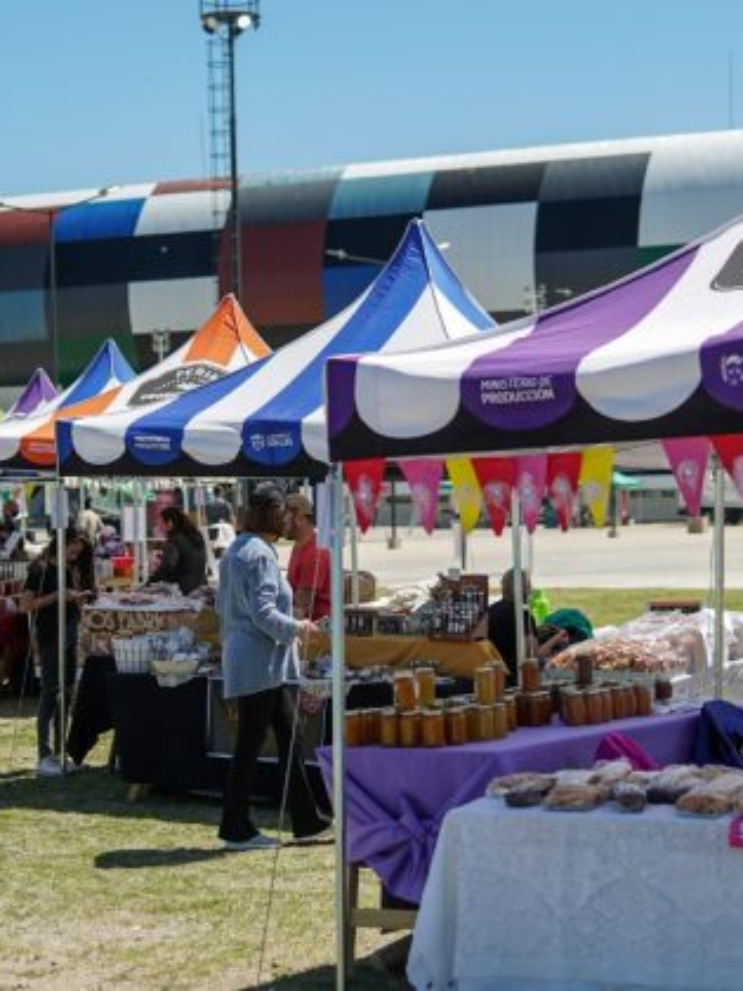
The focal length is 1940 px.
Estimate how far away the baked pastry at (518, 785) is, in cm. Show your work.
Opposite edges: (488, 787), (553, 787)
True size ≈ 21.8 cm
Apparent size = 553 - 488 = 65 px
Distance = focal length × true size / apparent size = 1940 × 21.8 / 65 = 650.6 cm
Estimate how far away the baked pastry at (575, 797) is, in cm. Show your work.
Opposite edges: (545, 799), (608, 797)
True size ≈ 20.4 cm
Apparent size = √((608 - 545)² + (799 - 797)²) = 63 px
Distance = focal length × true size / apparent size = 1940 × 20.4 / 63 = 628.2 cm
